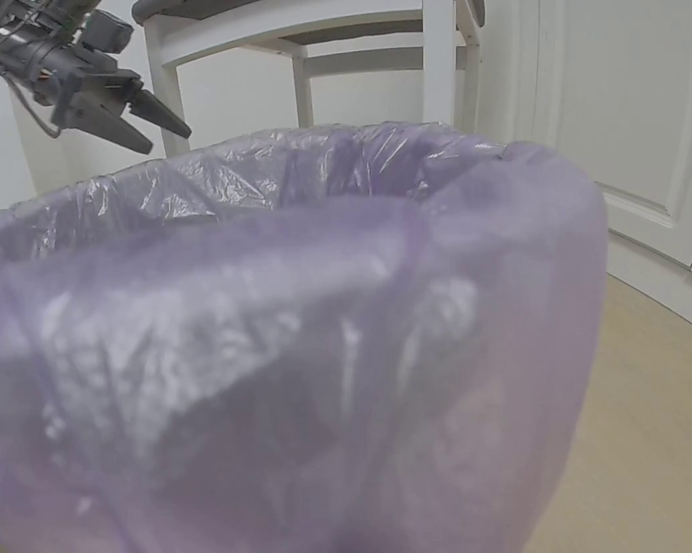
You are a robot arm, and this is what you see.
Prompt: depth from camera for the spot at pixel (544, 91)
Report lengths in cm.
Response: roughly 65 cm

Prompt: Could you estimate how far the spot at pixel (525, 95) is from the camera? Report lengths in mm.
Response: roughly 704 mm

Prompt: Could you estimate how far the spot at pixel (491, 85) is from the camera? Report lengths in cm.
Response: roughly 78 cm

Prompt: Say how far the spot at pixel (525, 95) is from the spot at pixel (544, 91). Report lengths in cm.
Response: roughly 6 cm

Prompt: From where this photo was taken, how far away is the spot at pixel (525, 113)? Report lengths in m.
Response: roughly 0.72 m

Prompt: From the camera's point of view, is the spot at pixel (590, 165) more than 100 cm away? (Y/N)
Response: N

